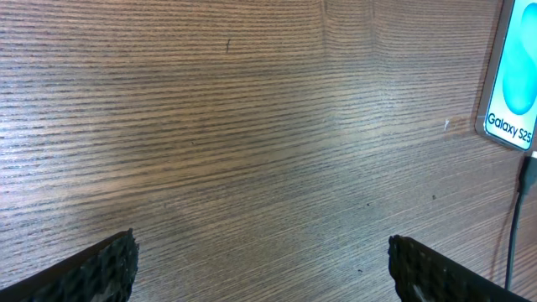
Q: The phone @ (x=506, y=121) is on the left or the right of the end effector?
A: right
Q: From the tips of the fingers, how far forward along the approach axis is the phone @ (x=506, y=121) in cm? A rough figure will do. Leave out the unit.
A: 14
